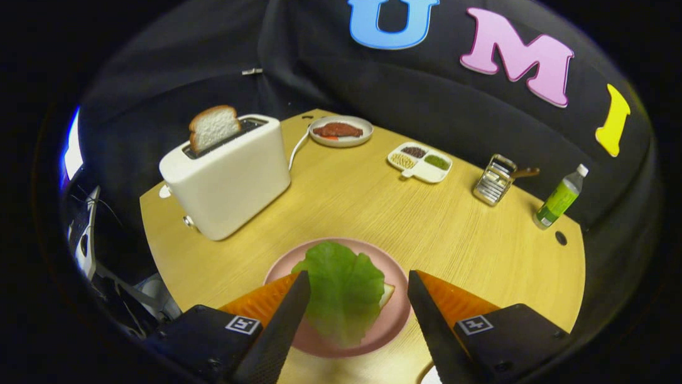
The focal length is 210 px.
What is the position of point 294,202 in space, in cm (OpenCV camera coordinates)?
(-8.7, 2.1, 38.0)

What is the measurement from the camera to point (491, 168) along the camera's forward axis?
14.35 inches

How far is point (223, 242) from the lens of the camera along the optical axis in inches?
11.92

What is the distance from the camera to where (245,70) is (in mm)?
731

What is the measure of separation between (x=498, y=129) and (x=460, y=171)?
0.656ft

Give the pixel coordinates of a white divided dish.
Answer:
(419,162)

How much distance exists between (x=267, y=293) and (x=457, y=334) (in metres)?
0.11

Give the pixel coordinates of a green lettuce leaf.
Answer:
[343, 288]

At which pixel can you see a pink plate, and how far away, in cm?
(397, 320), 20.5 cm

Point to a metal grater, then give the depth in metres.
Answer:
[493,180], 0.367 metres

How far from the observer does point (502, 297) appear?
0.21m

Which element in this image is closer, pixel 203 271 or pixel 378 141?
pixel 203 271

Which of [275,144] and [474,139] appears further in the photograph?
[474,139]

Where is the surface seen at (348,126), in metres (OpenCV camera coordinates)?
(0.018, -0.234, 0.607)

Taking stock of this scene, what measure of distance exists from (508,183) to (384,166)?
296 millimetres

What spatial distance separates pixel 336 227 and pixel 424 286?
23.7cm

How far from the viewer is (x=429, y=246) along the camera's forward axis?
30.9 centimetres

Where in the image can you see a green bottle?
[559,198]

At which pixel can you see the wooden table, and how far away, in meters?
(459, 232), 0.330 meters

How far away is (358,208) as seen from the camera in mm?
374

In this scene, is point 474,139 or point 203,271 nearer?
point 203,271

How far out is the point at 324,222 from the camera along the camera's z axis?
34.8 centimetres

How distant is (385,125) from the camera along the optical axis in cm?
68.2
